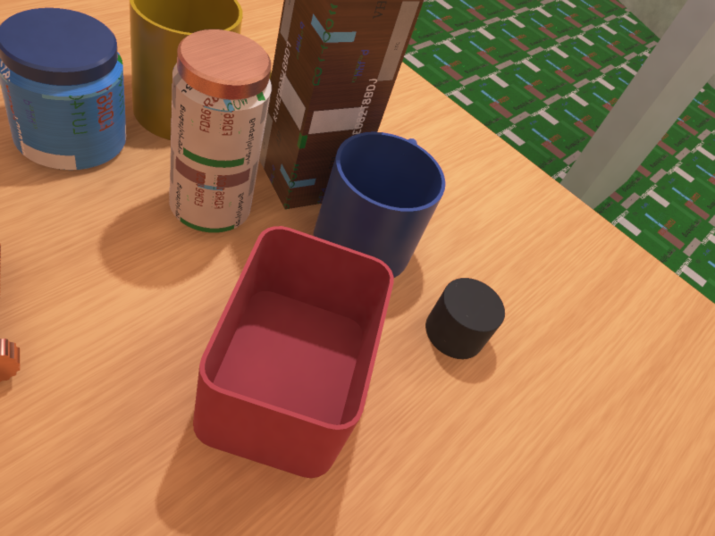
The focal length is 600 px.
<question>Not the pixel distance, the real one: how far is pixel (343, 237) from the jar at pixel (63, 87) (inches)? Tell me briefly.</question>
<answer>Straight-line distance, pixel (343, 237) to the jar at pixel (63, 87): 9.1 inches.</answer>
<question>In this picture, how far from the camera is the bin at pixel (293, 353) (inches)? Use a full sentence.</question>
<answer>The range from the camera to the bin at pixel (293, 353) is 17.3 inches.</answer>
<question>Measure how much further back the mug at pixel (385, 182) is relative to the jar at pixel (63, 87). Measure in inches. Use a full sentence.</question>
<answer>The mug at pixel (385, 182) is farther from the camera than the jar at pixel (63, 87) by 3.6 inches.</answer>
<question>How far is the mug at pixel (385, 182) to the bin at pixel (293, 353) (inches)? Reply in plain English.</question>
<answer>Straight-line distance, the mug at pixel (385, 182) to the bin at pixel (293, 353): 7.0 inches.</answer>
<question>Range to pixel (254, 258) (inches)? Use a full sentence.</question>
<answer>The depth of pixel (254, 258) is 15.7 inches.</answer>
